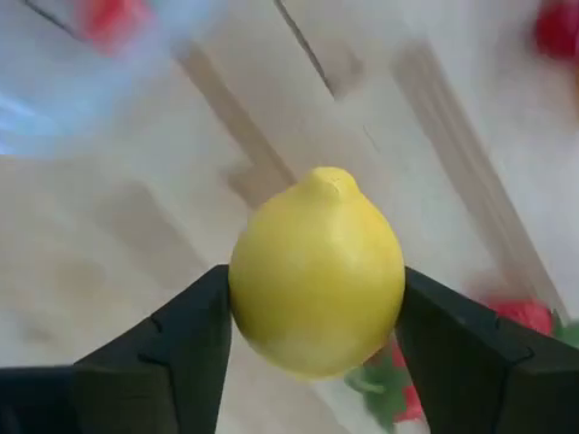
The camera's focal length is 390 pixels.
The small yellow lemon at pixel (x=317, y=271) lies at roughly 8.6 centimetres from the camera.
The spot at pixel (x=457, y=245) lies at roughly 19.0 centimetres from the camera.
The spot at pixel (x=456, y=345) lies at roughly 7.5 centimetres from the camera.
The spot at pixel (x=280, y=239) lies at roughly 9.0 centimetres from the camera.
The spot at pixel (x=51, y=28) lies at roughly 15.7 centimetres from the camera.
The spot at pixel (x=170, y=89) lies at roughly 16.5 centimetres from the camera.
